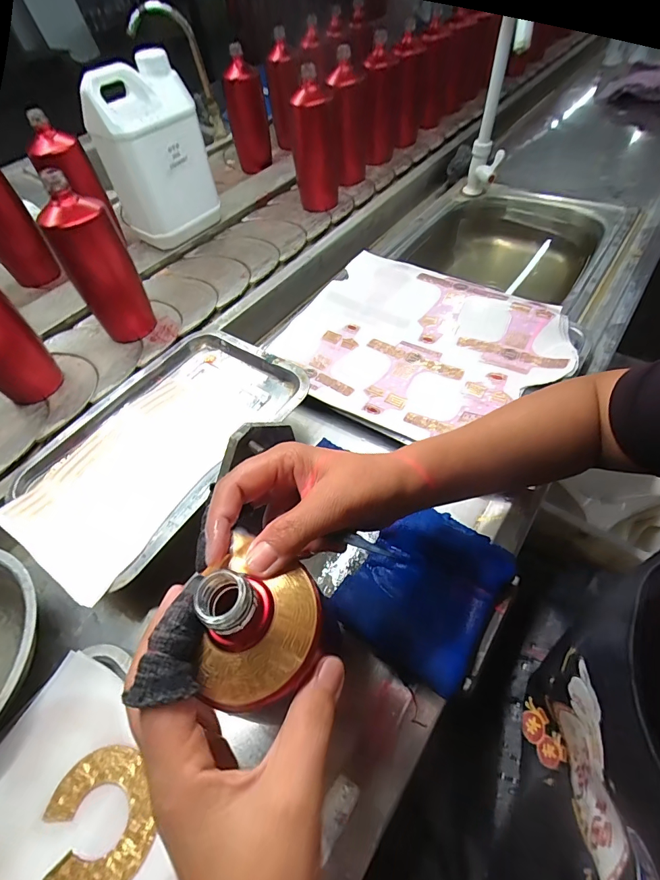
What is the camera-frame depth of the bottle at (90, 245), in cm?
53.9
